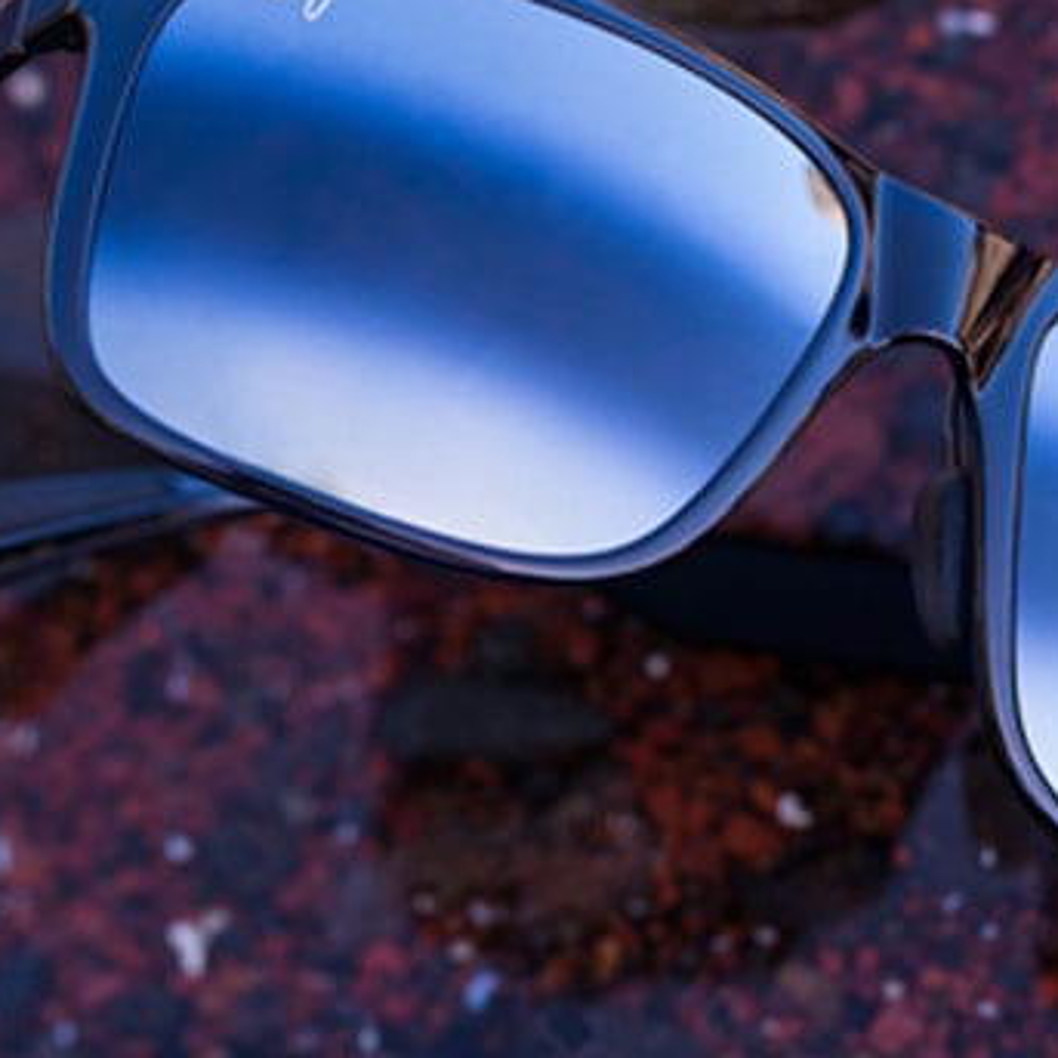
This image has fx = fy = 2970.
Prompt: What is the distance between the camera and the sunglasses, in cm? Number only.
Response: 23.7

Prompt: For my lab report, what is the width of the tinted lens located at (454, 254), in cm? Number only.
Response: 5.6

